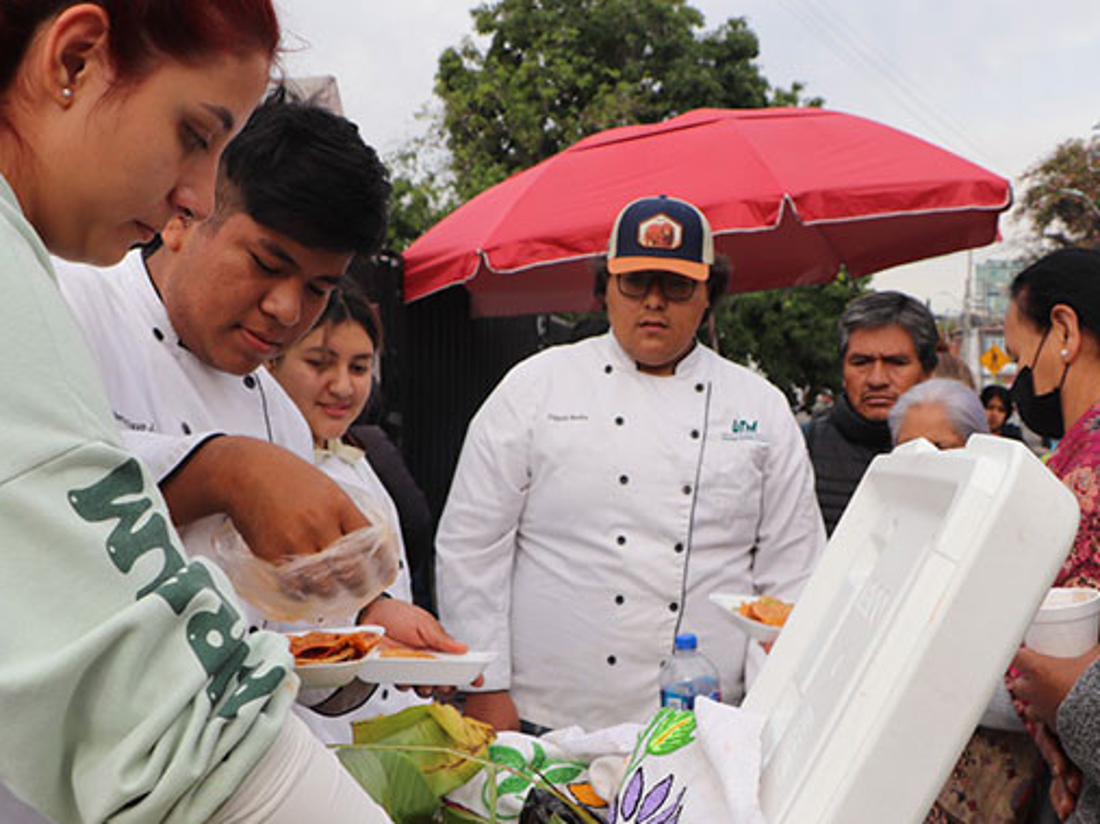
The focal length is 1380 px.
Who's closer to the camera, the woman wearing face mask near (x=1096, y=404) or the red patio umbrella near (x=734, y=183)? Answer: woman wearing face mask
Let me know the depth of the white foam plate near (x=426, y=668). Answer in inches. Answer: 56.0
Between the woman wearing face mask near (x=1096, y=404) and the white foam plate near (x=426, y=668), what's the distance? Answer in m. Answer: 0.945
